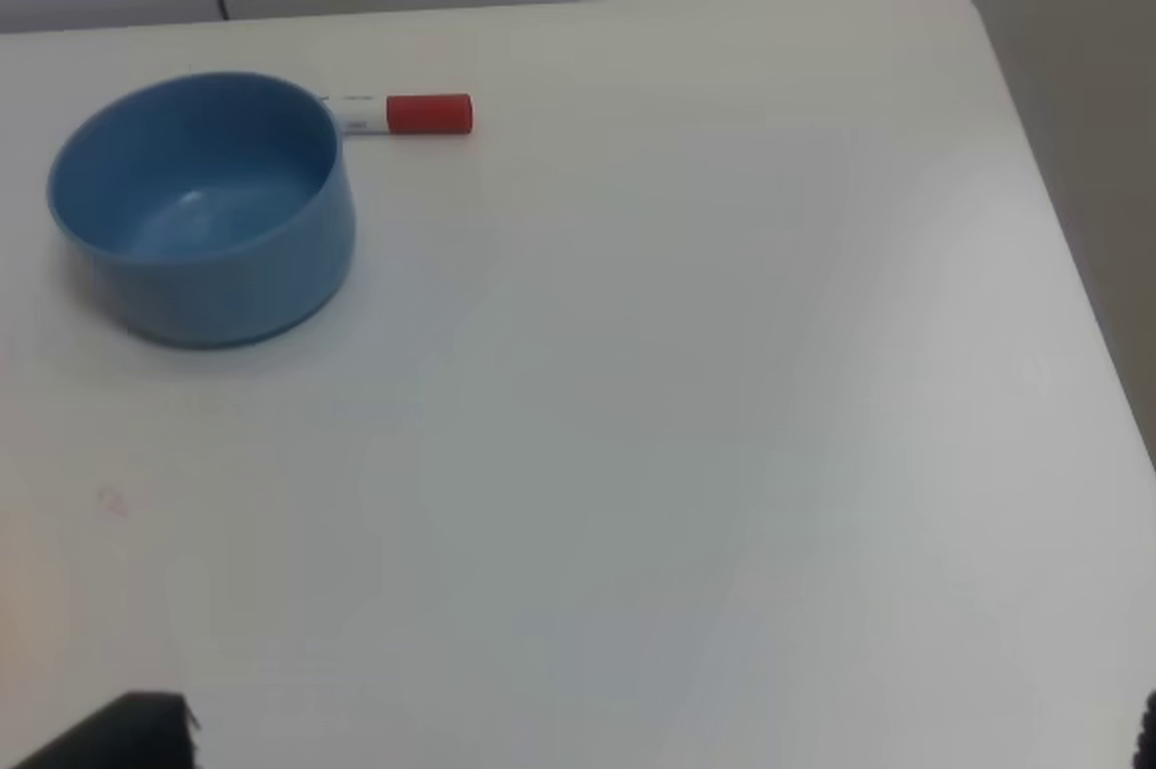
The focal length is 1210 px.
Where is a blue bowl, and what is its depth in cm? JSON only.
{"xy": [202, 194], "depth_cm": 54.5}
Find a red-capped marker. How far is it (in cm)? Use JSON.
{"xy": [445, 114], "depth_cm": 57.5}
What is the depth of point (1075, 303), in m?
0.52
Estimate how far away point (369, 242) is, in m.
0.54
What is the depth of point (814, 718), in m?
0.40
